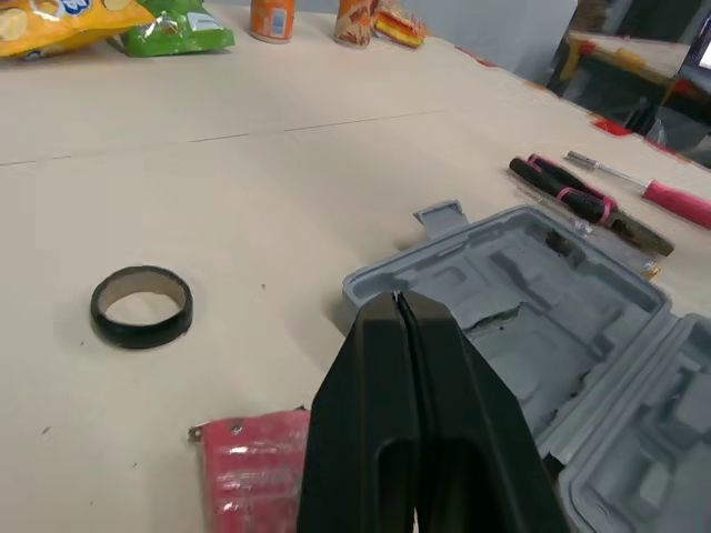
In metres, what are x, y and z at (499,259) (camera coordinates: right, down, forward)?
(0.087, -0.006, 0.273)

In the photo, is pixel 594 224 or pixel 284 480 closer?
pixel 284 480

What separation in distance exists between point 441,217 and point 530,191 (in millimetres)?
144

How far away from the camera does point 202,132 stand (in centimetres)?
32.3

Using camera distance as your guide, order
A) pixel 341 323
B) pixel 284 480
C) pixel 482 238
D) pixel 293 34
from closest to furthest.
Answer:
pixel 284 480 → pixel 341 323 → pixel 482 238 → pixel 293 34

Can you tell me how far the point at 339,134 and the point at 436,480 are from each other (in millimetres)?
347

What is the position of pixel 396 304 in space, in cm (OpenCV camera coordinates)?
(0.7, 0.7, 8.5)

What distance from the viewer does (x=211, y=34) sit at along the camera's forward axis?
0.461m

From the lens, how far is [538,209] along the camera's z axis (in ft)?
1.060

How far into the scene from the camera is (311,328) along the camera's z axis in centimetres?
20.0

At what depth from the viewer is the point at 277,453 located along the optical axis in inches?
5.67

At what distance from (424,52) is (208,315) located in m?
0.635

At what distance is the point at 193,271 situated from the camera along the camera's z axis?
0.209 meters

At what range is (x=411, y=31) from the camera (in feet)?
2.192

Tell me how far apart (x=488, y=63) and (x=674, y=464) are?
703mm

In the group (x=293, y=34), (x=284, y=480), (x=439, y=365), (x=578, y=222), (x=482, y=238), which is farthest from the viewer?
(x=293, y=34)

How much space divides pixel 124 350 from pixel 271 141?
8.36 inches

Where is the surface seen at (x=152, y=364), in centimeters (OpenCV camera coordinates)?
(-8.0, 3.7, 16.8)

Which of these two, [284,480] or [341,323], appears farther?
[341,323]

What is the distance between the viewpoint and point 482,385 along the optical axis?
6.6cm

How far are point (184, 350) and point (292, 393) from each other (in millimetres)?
47

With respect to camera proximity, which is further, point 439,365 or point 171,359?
point 171,359

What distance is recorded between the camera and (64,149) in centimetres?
26.5
